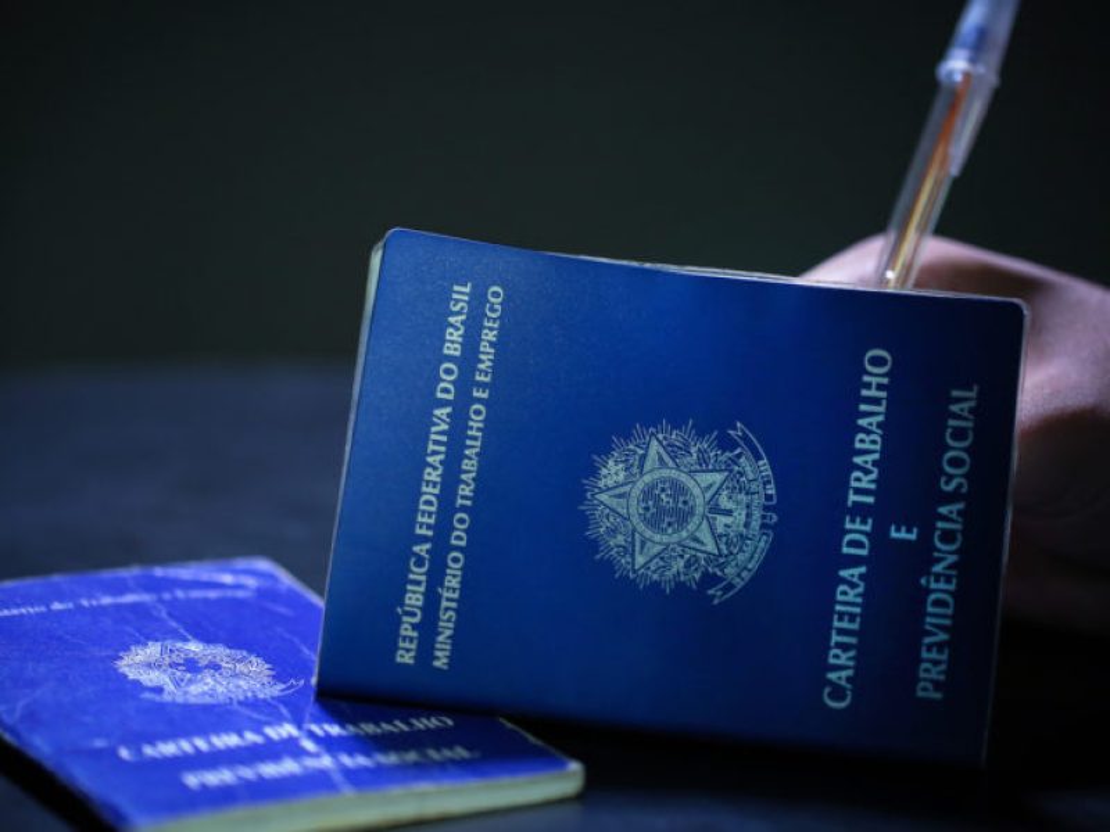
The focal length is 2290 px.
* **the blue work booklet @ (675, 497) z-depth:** 46.0 centimetres.
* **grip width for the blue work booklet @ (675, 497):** 9.1 centimetres.
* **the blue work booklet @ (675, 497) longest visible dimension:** 13.2 centimetres.
